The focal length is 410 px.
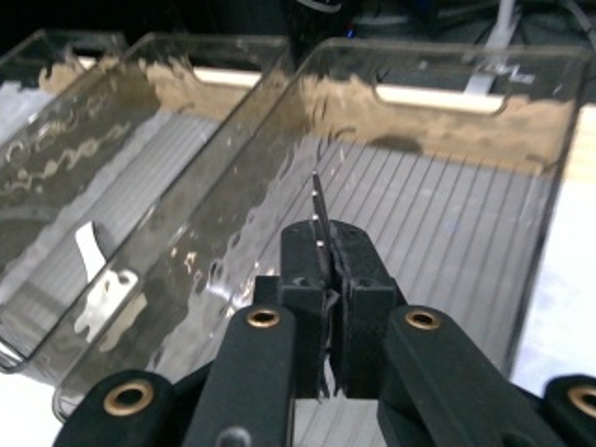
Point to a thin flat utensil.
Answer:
(317, 216)

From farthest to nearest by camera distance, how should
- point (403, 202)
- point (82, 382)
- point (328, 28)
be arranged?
point (328, 28)
point (403, 202)
point (82, 382)

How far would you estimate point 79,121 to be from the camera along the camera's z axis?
34.0 centimetres

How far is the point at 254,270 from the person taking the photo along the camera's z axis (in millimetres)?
266

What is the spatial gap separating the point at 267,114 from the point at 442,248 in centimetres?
13.4

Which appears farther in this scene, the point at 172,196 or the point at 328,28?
the point at 328,28

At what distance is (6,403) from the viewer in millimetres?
251

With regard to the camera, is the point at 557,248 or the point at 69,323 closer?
the point at 69,323

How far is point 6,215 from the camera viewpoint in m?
0.309

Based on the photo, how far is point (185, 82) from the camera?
37.4 cm

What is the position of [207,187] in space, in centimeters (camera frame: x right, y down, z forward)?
(-5.6, -2.2, 24.7)

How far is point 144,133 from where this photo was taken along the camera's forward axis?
0.386 m

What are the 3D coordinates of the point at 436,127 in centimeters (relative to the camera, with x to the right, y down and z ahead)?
(9.5, -6.6, 28.2)

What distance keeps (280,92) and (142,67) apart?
0.167 m

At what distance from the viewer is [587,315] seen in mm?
206

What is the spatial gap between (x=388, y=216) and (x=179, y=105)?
24.5 cm

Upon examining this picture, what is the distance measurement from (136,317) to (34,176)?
20.5 cm

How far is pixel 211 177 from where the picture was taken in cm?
24.8
